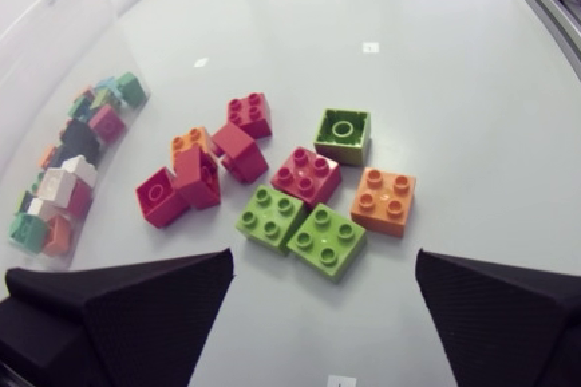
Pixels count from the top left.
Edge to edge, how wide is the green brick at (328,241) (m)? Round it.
0.03 m
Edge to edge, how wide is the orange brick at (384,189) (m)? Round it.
0.03 m
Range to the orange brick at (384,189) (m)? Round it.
0.17 m
